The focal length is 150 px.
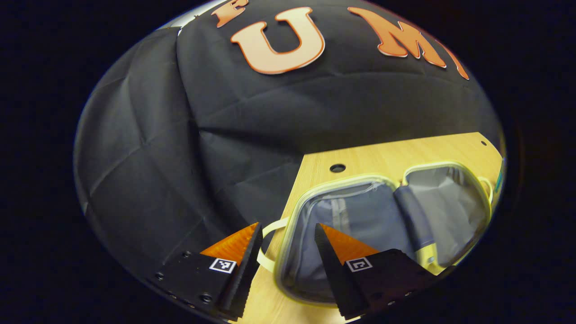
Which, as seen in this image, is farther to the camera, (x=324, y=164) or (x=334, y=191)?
(x=324, y=164)

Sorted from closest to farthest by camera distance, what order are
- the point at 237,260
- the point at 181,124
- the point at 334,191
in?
the point at 237,260, the point at 334,191, the point at 181,124

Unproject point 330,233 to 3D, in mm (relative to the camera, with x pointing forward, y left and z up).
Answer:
(116, -39, -72)

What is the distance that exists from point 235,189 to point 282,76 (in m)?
0.55

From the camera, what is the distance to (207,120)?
0.48 metres

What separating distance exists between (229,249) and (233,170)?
537 millimetres

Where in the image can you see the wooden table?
[405, 150]

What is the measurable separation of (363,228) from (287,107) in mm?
426

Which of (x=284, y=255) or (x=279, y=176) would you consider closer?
(x=284, y=255)

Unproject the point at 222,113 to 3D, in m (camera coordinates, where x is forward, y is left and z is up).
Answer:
(0.465, 0.243, 0.220)

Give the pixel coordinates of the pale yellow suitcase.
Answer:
[360,216]

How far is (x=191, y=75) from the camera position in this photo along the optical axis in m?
0.35

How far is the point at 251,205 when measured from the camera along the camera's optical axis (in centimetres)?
64.1

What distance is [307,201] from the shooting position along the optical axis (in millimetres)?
252

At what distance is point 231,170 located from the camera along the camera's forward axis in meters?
0.59

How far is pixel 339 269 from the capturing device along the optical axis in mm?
65

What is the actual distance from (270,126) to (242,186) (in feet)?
1.07

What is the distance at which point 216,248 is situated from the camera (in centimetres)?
8.6

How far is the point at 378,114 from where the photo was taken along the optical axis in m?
0.38
